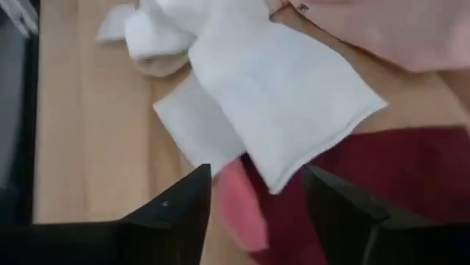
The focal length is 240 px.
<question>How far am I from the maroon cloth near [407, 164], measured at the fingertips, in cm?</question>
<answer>9</answer>
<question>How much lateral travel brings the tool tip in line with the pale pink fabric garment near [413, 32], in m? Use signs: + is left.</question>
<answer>-0.10</answer>
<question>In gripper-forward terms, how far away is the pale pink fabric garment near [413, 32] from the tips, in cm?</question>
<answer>6</answer>
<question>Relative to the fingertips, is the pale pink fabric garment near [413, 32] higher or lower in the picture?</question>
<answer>higher</answer>
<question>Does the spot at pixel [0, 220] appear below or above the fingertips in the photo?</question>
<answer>below</answer>
